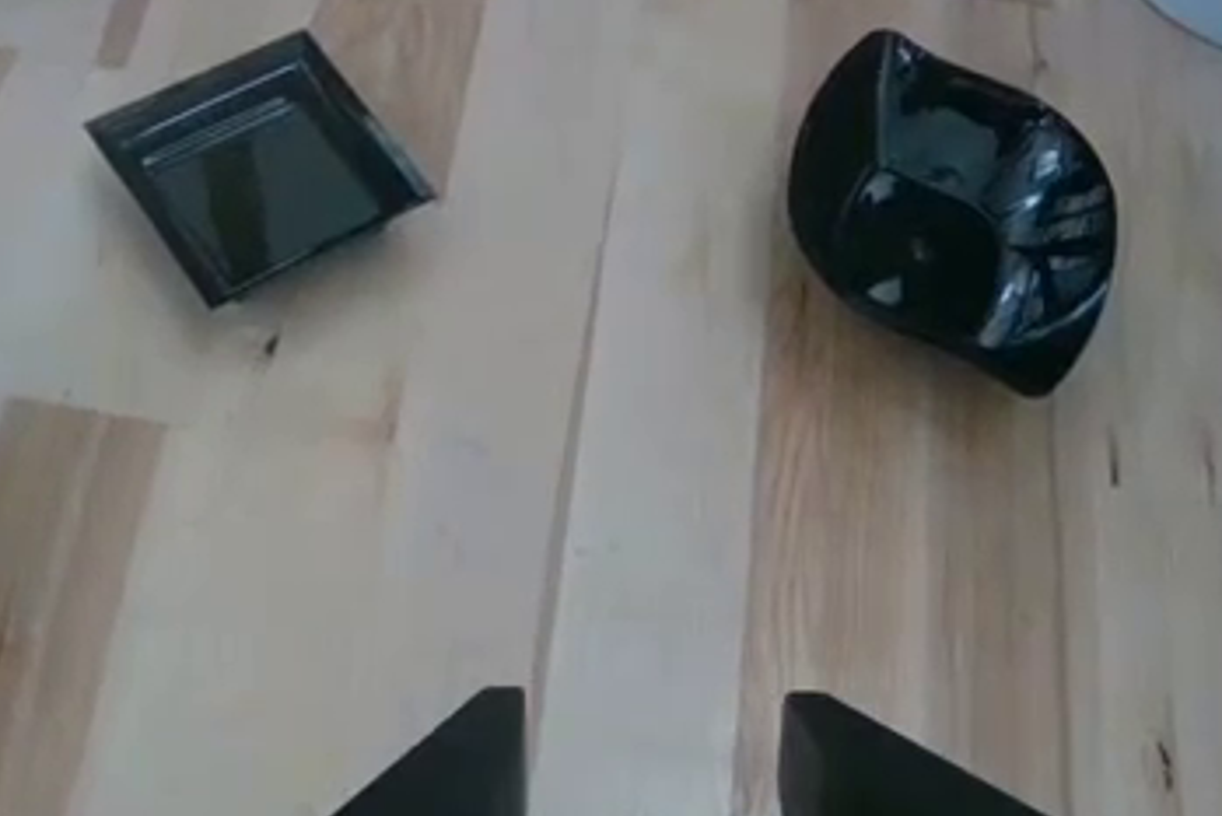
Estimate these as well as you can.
The curled leaf-like black plate at column 947, row 180 has a width of 8.4 centimetres.
From where the picture was taken, the curled leaf-like black plate at column 947, row 180 is about 29.5 centimetres away.
From the viewpoint of this photo, the square raised-rim black plate at column 260, row 166 is 28.4 centimetres away.
The span of the square raised-rim black plate at column 260, row 166 from edge to edge is 6.1 centimetres.
